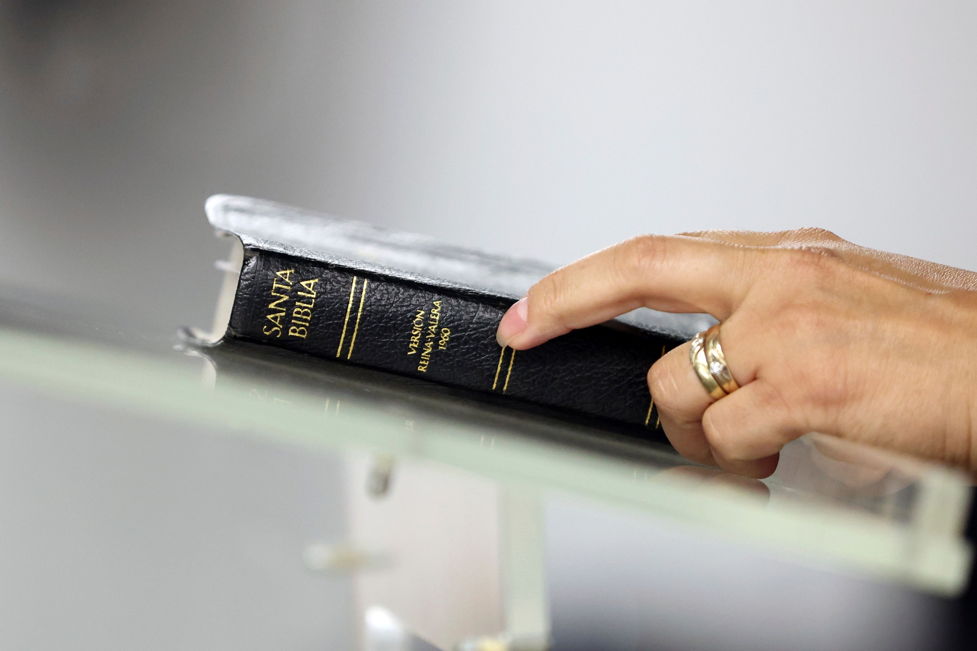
How far does the stacked ring on finger seen at (711, 364) extend at its longest (centimeters)? -> That's around 2.0 cm.
Compute the depth of the black leather bible in camera coordinates. Report lengths in centimeters. -> The black leather bible sits about 30.0 cm away.
How far does the gold ring seen at (718, 361) extend at its longest (centimeters)? -> Approximately 1.9 cm.
How far off is the gold ring seen at (718, 361) from whoever took this picture (centimeters)? -> The gold ring seen at (718, 361) sits about 29.5 cm away.
